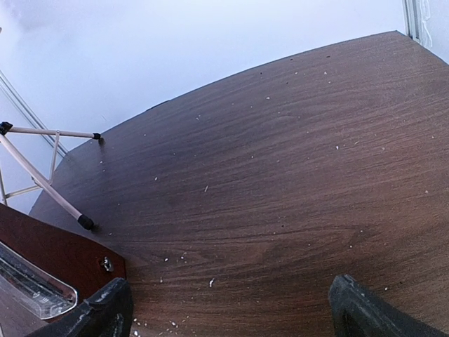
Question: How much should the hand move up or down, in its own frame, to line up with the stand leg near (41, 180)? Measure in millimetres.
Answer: 71 down

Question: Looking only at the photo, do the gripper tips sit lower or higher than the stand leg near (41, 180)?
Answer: lower

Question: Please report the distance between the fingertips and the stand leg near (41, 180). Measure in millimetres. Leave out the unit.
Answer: 422

